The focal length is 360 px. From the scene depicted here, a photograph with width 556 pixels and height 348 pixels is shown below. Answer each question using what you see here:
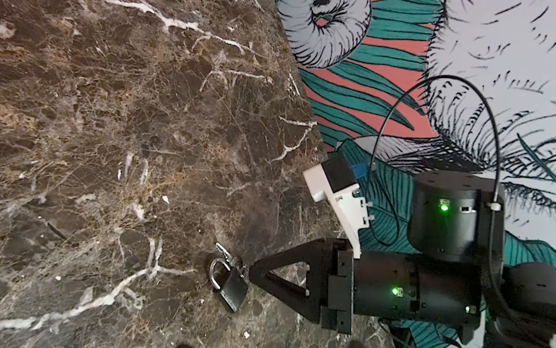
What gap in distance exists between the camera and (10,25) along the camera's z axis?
25.9cm

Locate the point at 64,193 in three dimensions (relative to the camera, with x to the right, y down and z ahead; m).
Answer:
(-0.161, 0.013, 0.264)

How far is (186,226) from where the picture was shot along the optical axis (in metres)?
0.348

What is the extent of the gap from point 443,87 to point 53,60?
54.9 centimetres

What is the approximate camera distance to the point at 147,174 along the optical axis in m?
0.325

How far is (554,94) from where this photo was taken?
51.6 cm

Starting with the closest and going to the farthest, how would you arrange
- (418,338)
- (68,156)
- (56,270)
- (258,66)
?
1. (56,270)
2. (68,156)
3. (258,66)
4. (418,338)

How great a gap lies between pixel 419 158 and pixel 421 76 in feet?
0.429

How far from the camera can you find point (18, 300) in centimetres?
22.6

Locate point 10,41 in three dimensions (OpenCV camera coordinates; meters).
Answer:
(-0.202, -0.093, 0.257)

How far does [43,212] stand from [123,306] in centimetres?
9.0

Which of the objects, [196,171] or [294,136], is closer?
[196,171]

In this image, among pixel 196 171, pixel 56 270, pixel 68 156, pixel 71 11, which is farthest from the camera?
pixel 196 171

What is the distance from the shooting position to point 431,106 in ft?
1.979

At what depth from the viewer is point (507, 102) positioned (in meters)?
0.548

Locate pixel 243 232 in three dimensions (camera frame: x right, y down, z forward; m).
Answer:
(-0.041, 0.062, 0.412)

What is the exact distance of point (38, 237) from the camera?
244 mm

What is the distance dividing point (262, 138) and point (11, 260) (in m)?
0.315

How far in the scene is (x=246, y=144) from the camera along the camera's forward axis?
0.454 m

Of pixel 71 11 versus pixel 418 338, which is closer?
pixel 71 11

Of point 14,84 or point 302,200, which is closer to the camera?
point 14,84

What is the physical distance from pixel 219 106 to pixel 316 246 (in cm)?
20.0

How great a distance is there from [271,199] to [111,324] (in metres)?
0.242
